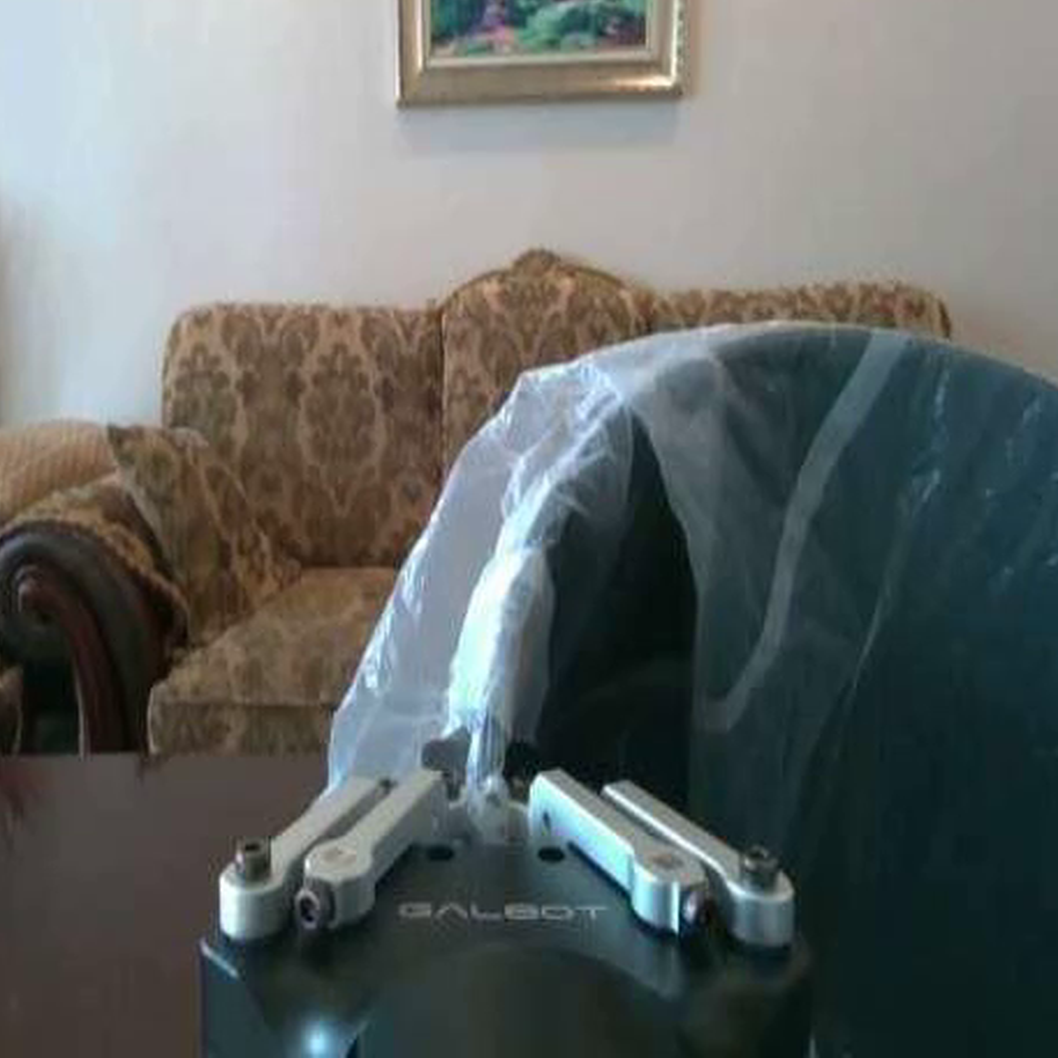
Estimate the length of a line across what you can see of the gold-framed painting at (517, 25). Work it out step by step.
True span ≈ 78.9 cm
Endpoints: (401, 25), (684, 25)
Span in the image = 684 - 401 = 283 px
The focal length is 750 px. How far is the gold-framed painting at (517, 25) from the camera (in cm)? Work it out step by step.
Depth = focal length × true span / span in the image = 750 × 78.9 / 283 = 209.1 cm
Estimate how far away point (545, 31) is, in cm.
211.5
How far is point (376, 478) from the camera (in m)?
1.96
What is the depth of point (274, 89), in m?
2.19
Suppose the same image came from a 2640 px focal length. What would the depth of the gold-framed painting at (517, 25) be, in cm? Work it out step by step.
Depth = focal length × true span / span in the image = 2640 × 78.9 / 283 = 736.0 cm
